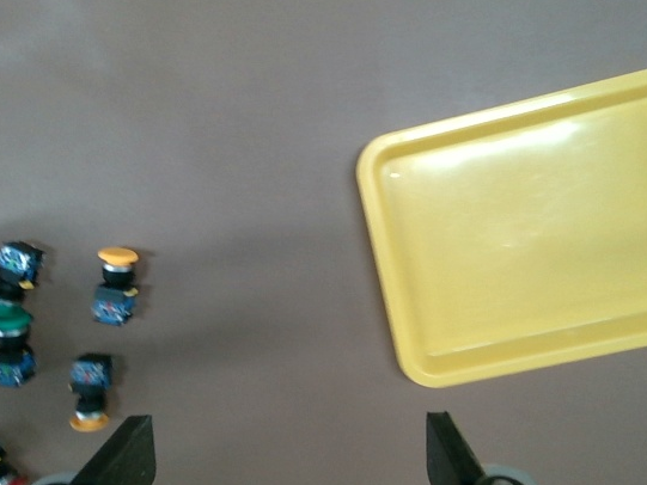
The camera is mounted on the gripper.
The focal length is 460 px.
How far into the scene is the surface at <40, 454>, counting from the camera? -> 54.2 centimetres
Work out how far the surface at <117, 12> is from the camera's viewpoint. -> 47.6 centimetres
Find the depth of the surface at <187, 471>. -> 53.2 centimetres
What distance is there between the surface at <145, 296> and the surface at <187, 471>? -> 21.2 centimetres
The surface at <145, 296> is how far from the camera? -> 51.1 centimetres
Depth reading at the surface at <240, 299>? -> 50.5 centimetres
How far do you reckon the surface at <28, 294> is from the surface at <40, 454>? -> 19.7 centimetres
